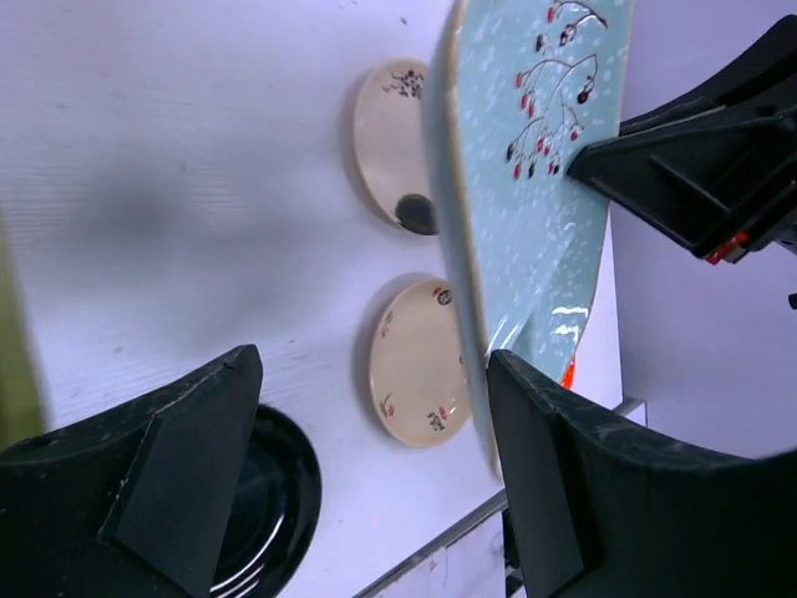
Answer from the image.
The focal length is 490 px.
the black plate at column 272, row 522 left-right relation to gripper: left
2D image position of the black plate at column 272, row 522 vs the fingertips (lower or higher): lower
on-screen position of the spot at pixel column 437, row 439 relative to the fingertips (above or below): below
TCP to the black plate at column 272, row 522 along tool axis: 15 millimeters
